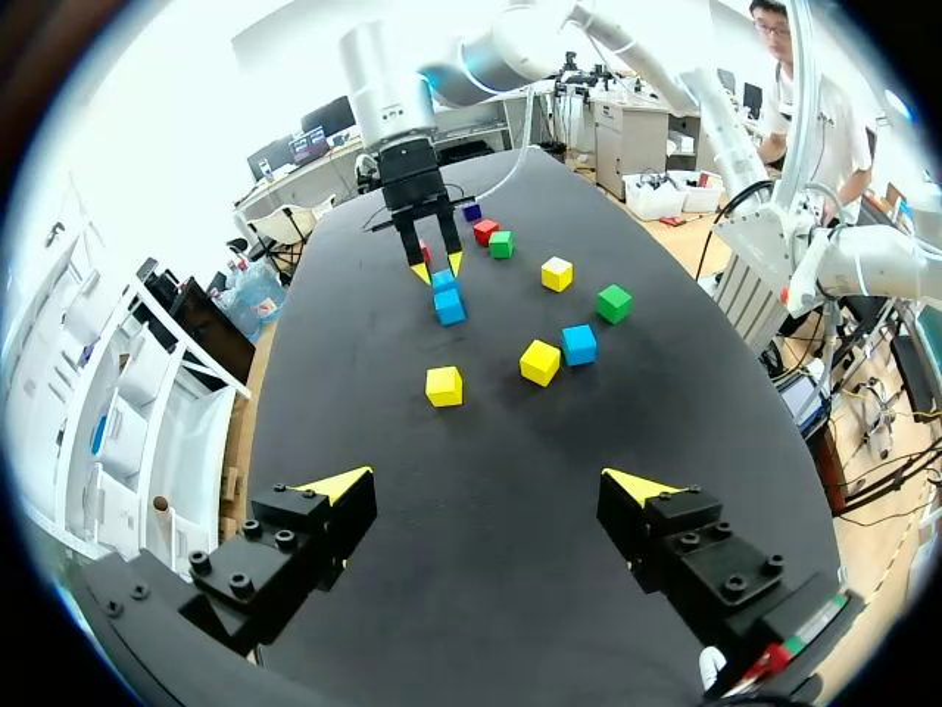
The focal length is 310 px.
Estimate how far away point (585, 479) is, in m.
0.257
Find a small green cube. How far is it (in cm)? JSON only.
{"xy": [502, 242], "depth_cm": 43.5}
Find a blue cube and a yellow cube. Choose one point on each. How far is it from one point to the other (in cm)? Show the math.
Blue cube: pixel (580, 346), depth: about 30.5 cm
Yellow cube: pixel (540, 357), depth: about 30.6 cm
Gap in the image plane: about 4.3 cm
Depth gap = 30.6 - 30.5 = 0.1 cm
Straight-line distance = sqrt(gap in the image plane^2 + depth gap^2) = sqrt(4.3^2 + 0.1^2) = 4.3 cm
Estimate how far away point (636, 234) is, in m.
0.445
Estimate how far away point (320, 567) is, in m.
0.065
